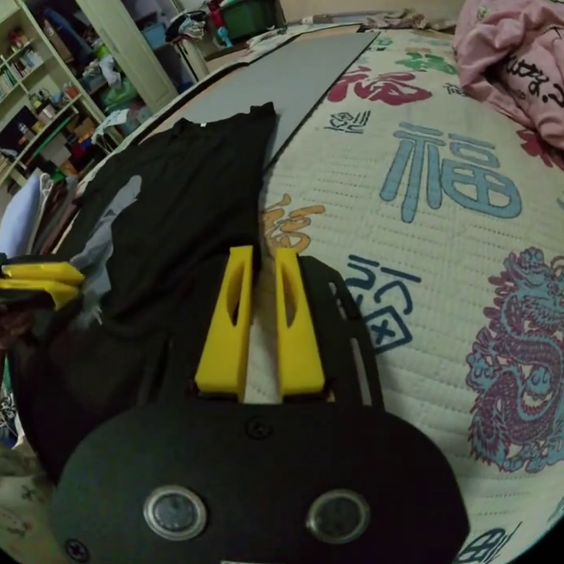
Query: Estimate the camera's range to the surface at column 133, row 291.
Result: About 21.8 cm.
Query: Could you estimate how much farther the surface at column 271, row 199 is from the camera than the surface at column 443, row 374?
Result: About 11.2 cm.
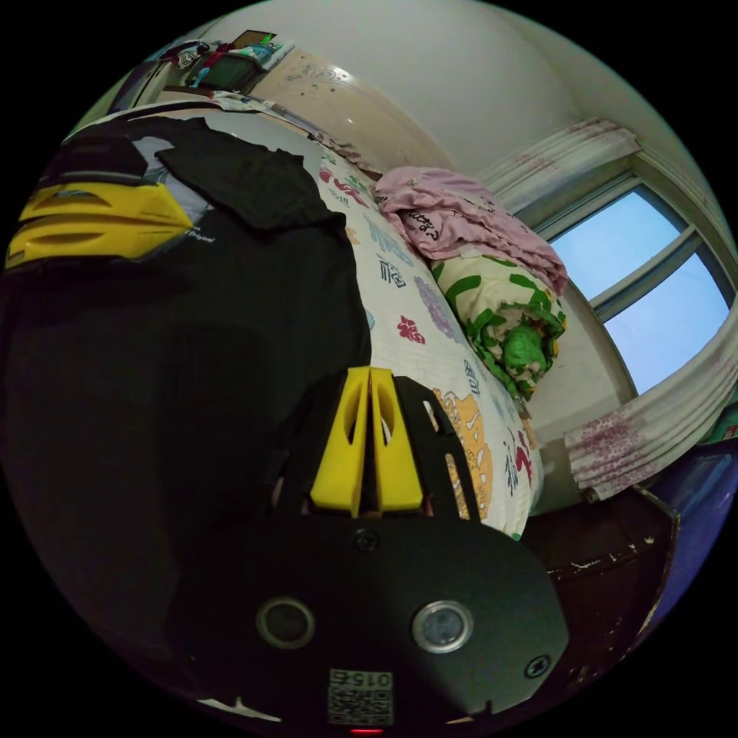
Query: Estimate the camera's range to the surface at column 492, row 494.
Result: About 27.1 cm.
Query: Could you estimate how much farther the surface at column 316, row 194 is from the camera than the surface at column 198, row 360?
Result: About 17.3 cm.
